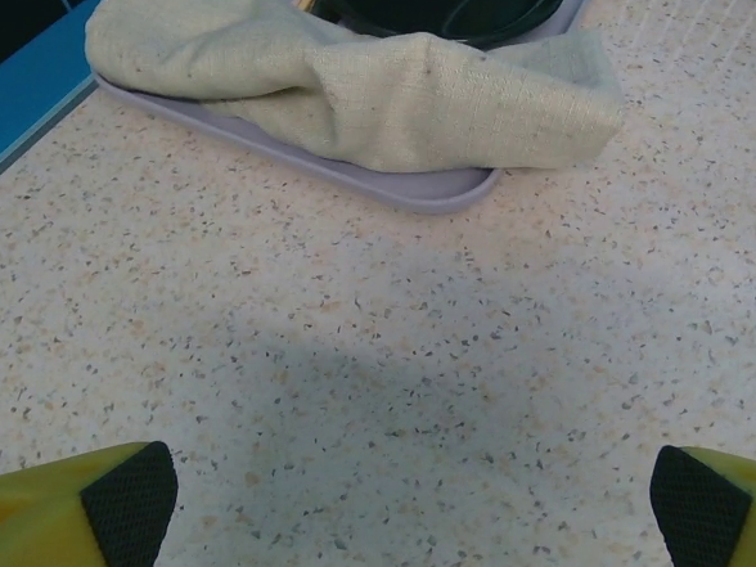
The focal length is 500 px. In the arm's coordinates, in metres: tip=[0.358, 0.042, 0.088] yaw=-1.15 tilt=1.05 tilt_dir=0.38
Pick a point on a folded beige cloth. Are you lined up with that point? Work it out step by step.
Folded beige cloth: pixel (381, 103)
Spot straight below the gripper: (399, 531)
Error right in the picture ≈ -0.011 m
Error up in the picture ≈ 0.149 m
Picture right, in the arm's axes = (cos(yaw), sin(yaw)) = (cos(-1.15), sin(-1.15)) = (0.408, -0.913)
Picture up, in the arm's axes = (-sin(yaw), cos(yaw)) = (0.913, 0.408)
Move = error right × picture right + error up × picture up = -0.011 × (0.408, -0.913) + 0.149 × (0.913, 0.408) = (0.132, 0.071) m
Target = tip + move = (0.358, 0.042) + (0.132, 0.071) = (0.490, 0.113) m
Length of the move = √(0.132² + 0.071²) = 0.150 m
Lined up (within 0.02 m)? 0.150 ≥ 0.02, so no
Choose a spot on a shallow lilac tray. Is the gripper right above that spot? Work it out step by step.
Shallow lilac tray: pixel (419, 193)
Spot straight below the gripper: (399, 531)
Error right in the picture ≈ 0.007 m
Error up in the picture ≈ 0.137 m
Picture right, in the arm's axes = (cos(yaw), sin(yaw)) = (cos(-1.15), sin(-1.15)) = (0.408, -0.913)
Picture up, in the arm's axes = (-sin(yaw), cos(yaw)) = (0.913, 0.408)
Move = error right × picture right + error up × picture up = 0.007 × (0.408, -0.913) + 0.137 × (0.913, 0.408) = (0.128, 0.050) m
Target = tip + move = (0.358, 0.042) + (0.128, 0.050) = (0.486, 0.092) m
Length of the move = √(0.128² + 0.050²) = 0.137 m
Lined up (within 0.02 m)? 0.137 ≥ 0.02, so no
